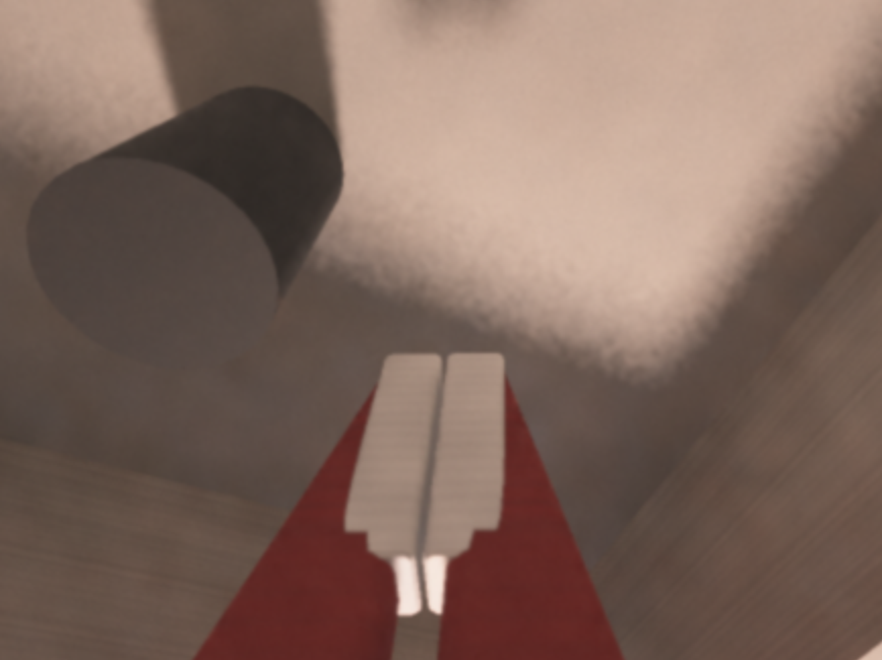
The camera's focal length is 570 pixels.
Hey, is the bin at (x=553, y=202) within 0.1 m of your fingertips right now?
yes
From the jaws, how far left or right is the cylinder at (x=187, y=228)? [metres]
Probably 0.03 m to the left.
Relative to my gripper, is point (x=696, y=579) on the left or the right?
Right, as far as I can tell.
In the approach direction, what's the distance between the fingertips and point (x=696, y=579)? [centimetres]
Approximately 1 cm.
